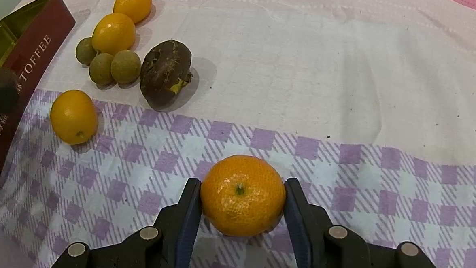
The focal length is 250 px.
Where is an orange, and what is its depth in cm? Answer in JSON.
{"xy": [242, 191], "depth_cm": 10.0}
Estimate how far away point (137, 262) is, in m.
0.062
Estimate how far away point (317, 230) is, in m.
0.079
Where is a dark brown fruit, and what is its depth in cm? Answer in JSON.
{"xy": [165, 72], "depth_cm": 13.9}
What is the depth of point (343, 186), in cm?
12.2
